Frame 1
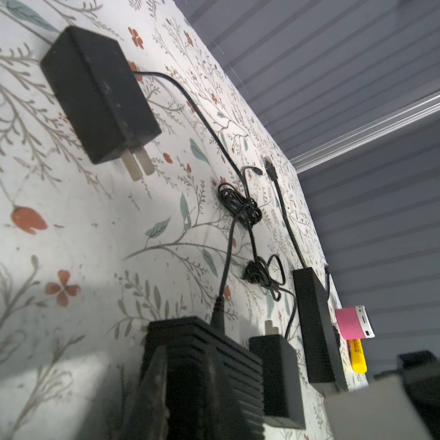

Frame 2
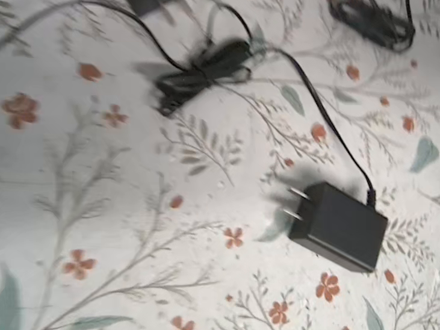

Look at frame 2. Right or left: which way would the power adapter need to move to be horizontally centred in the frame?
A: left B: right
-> A
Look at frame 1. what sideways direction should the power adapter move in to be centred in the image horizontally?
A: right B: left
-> A
